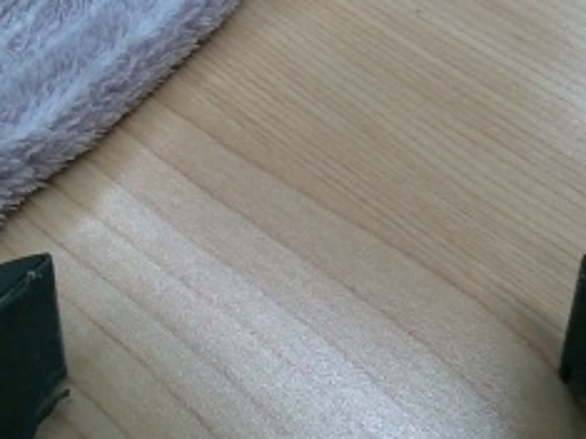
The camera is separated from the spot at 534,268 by 110 mm.
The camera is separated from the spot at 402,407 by 95 mm.
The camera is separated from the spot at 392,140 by 124 mm.
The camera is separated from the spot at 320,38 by 139 mm.
